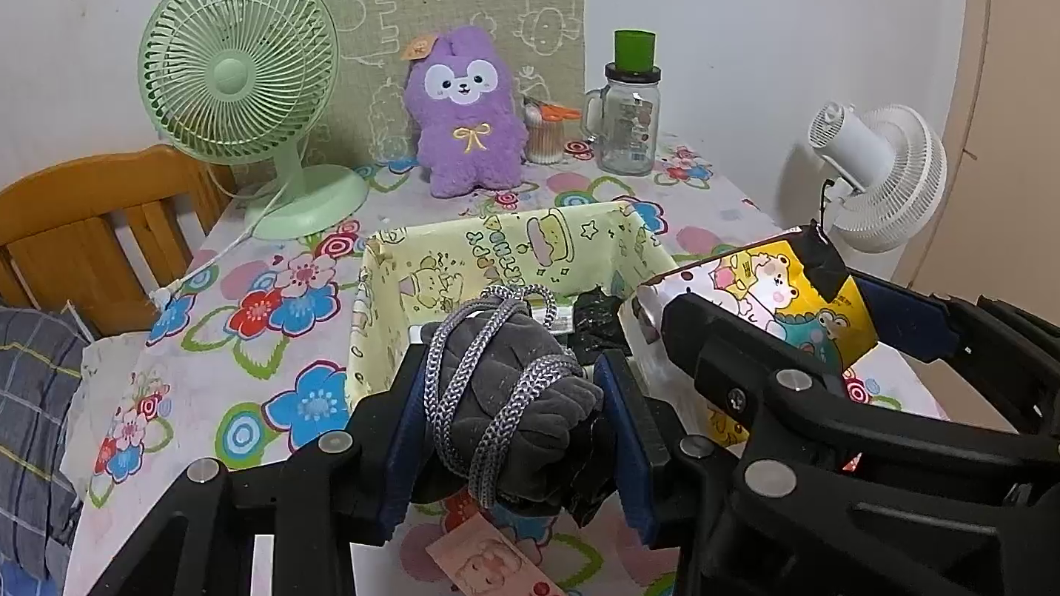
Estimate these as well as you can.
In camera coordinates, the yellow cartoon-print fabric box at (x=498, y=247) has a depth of 0.330 m.
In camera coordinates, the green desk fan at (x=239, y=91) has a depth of 0.356 m.
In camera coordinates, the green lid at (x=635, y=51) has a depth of 0.506 m.
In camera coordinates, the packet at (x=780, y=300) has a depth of 0.117 m.
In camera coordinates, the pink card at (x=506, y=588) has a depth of 0.187 m.
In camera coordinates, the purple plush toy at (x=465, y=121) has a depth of 0.527 m.
